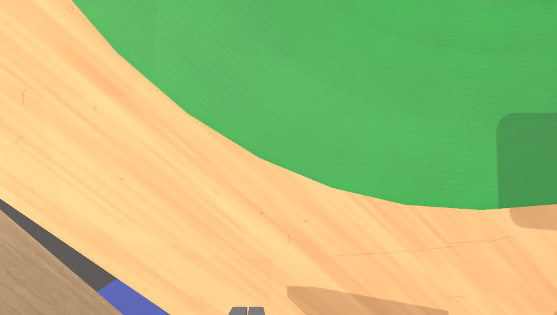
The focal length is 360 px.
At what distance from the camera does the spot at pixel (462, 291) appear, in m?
0.145 m
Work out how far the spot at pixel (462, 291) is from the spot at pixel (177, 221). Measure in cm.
11.5 cm
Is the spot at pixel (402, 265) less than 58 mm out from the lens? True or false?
False
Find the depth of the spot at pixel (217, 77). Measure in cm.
9.8 cm
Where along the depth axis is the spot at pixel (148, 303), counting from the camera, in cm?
15.2 cm
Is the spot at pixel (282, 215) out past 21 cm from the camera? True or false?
False
